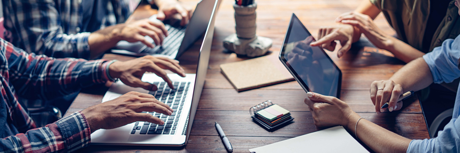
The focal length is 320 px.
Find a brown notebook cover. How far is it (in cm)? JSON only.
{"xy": [256, 73], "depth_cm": 96.8}
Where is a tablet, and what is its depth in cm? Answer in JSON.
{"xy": [309, 61], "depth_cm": 84.9}
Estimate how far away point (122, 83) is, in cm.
95.1
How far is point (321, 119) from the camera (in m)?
0.741
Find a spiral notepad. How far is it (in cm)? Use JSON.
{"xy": [270, 116], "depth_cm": 76.5}
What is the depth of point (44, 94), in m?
0.969
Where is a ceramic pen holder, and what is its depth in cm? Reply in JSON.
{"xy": [246, 34], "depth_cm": 105.2}
